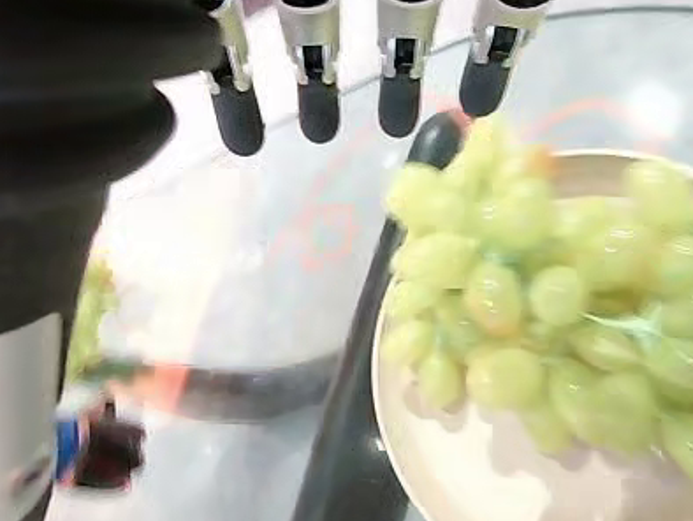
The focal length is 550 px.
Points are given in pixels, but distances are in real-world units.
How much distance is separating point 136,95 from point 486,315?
0.557ft

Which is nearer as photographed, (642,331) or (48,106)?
(48,106)

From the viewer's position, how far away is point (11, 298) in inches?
2.61

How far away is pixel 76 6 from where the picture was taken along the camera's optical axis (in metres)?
0.05

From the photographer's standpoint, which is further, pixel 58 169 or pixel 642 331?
pixel 642 331

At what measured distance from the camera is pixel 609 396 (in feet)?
0.62

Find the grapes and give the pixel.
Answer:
(611, 315)

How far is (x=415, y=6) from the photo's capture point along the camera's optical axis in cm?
14.9

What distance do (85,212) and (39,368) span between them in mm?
26

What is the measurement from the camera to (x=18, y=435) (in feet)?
0.27

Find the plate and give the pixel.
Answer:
(523, 506)

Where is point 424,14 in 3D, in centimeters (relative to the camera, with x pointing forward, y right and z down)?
(15.3, 2.1, -6.7)

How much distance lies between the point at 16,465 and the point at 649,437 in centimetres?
18.4

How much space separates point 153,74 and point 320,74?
0.355 ft

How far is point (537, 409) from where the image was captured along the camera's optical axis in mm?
209

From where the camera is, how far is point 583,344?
195 millimetres

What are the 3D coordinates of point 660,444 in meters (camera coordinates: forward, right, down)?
(0.187, 0.104, 0.061)

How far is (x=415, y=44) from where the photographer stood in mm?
163
